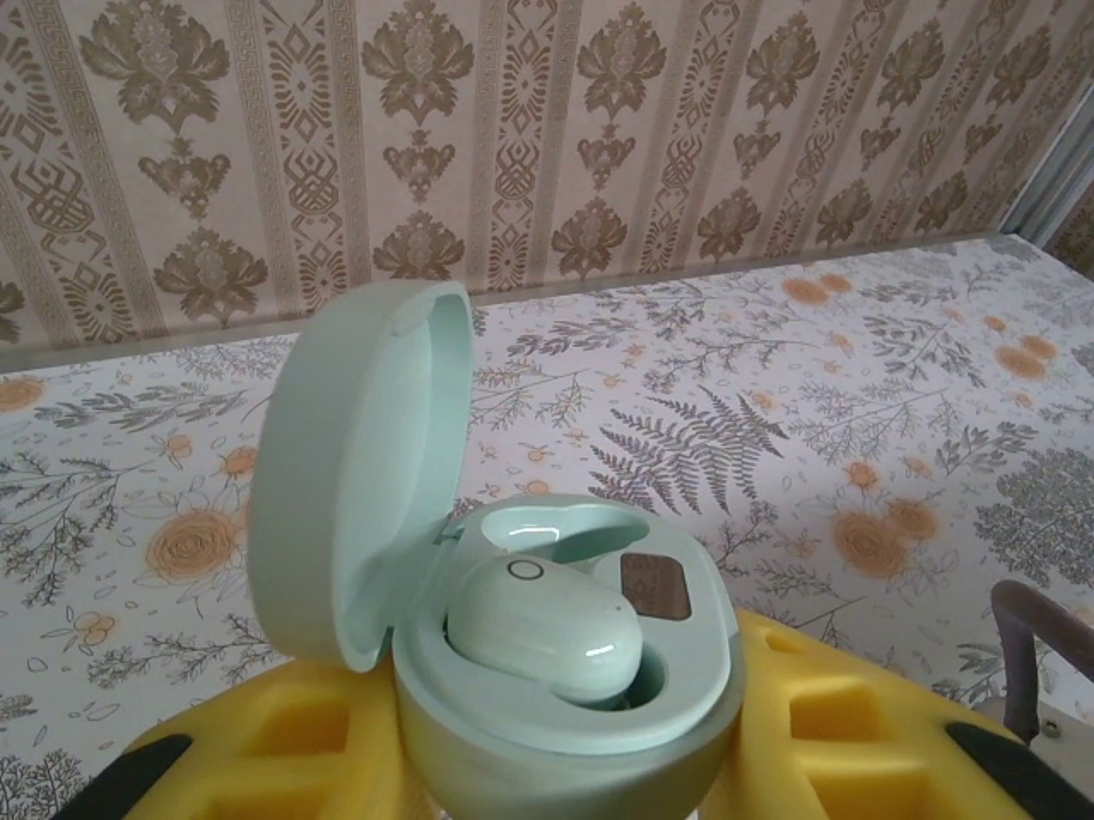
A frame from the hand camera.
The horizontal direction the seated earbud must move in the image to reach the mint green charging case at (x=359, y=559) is left.
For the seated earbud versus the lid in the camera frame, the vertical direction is down.
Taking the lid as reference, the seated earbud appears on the right side in the photo.
